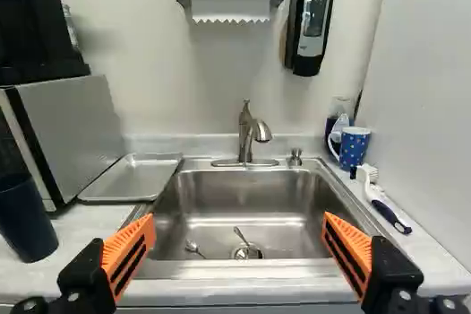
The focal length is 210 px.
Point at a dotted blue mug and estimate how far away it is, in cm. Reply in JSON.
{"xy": [355, 136], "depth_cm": 68.9}
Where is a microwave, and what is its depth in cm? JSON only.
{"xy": [52, 130], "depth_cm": 49.9}
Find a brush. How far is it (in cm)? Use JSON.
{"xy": [366, 174], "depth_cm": 65.3}
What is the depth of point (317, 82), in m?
0.80
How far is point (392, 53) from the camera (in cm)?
60.0
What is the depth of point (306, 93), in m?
0.82
